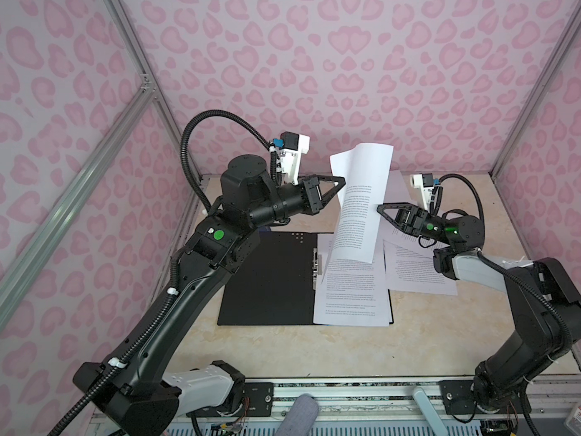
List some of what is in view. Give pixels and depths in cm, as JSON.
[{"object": "grey foam roller handle", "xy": [301, 417], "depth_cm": 69.8}]
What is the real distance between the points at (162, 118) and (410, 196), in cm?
89.6
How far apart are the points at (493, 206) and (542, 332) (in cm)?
75.0
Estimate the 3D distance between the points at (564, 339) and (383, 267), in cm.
54.1
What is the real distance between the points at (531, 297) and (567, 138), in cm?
65.8
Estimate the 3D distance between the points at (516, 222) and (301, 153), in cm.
95.6
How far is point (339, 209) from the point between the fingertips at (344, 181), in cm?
5.5
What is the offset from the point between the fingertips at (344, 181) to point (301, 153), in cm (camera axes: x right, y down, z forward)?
-7.6, -4.3, -5.8
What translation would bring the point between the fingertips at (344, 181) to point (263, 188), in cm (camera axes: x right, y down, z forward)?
-12.5, 2.1, -14.4
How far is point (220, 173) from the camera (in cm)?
126.5
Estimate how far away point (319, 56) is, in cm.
92.2
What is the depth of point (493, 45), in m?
0.897
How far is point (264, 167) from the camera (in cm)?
46.2
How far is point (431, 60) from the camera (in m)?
0.932
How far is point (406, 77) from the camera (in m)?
0.977
